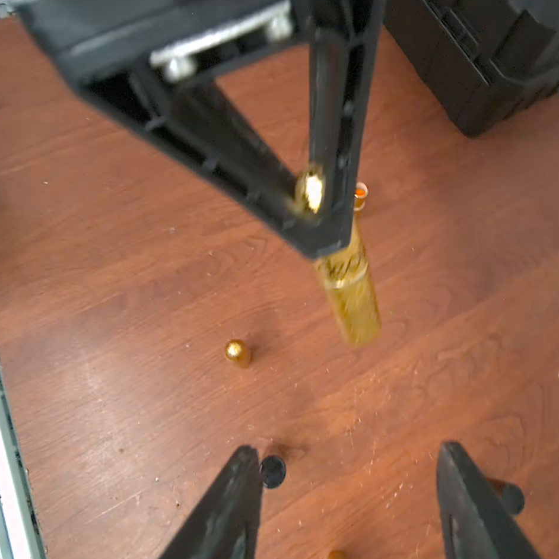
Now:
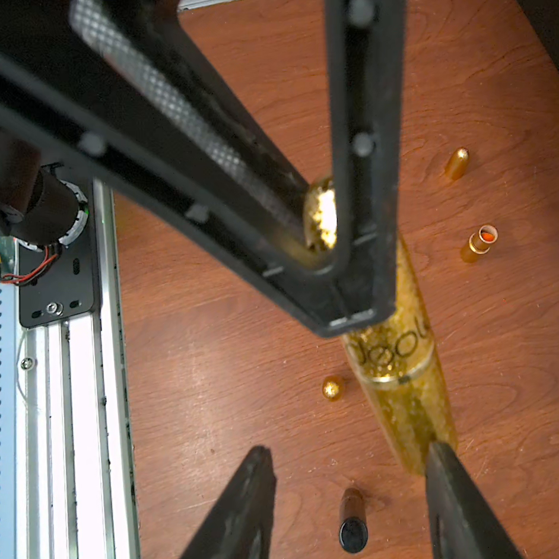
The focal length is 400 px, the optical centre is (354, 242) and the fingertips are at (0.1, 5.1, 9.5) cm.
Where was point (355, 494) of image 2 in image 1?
[275, 450]
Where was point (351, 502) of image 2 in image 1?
[273, 458]
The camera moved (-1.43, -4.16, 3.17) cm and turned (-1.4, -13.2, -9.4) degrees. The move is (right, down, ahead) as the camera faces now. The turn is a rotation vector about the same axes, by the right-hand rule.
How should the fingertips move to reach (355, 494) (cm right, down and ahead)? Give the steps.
Same point in image 1: (275, 450)
Lens distortion: small
Without the rotation = (275, 450) rotated by (1.4, 13.2, 9.4) degrees = (337, 425)
Parallax in y = 425 - 494 = -69 px
Pixels from centre = 425 - 242 = 183 px
Depth = (focal length * move down - pixels from centre * move ahead) / parallax = (400 * (-4.16) - 183 * 3.17) / (-69) = (-1664 - 580.11) / (-69) = -2244.11 / (-69) = 32.5 cm
Right of the camera ≈ 0.0 cm
Down from the camera ≈ 19.1 cm
From the fingertips = (right, down, depth) - fingertips = (0.0, 19.1, 32.5) - (0.1, 5.1, 9.5) = (-0.1, 14.0, 23.0) cm
If I closed now, would that point be between the fingertips? no
